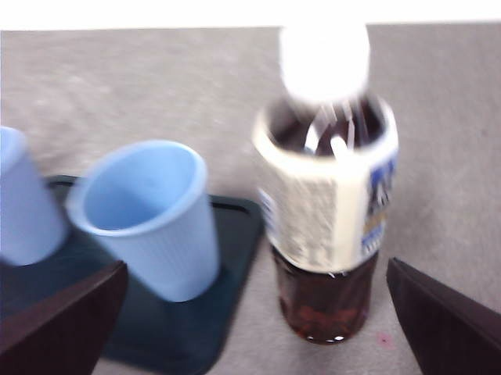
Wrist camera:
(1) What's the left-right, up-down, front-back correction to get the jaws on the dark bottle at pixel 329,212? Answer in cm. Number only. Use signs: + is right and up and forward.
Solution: [+3.1, +0.5, +3.7]
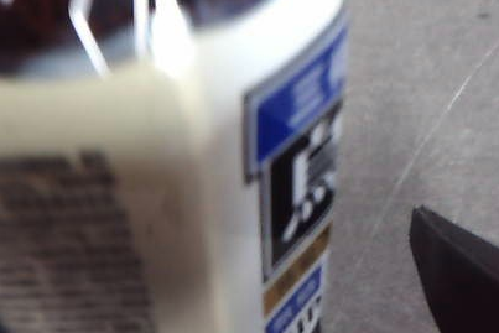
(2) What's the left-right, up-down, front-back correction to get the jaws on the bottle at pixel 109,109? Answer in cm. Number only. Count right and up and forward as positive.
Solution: [-1.2, +4.8, -4.6]
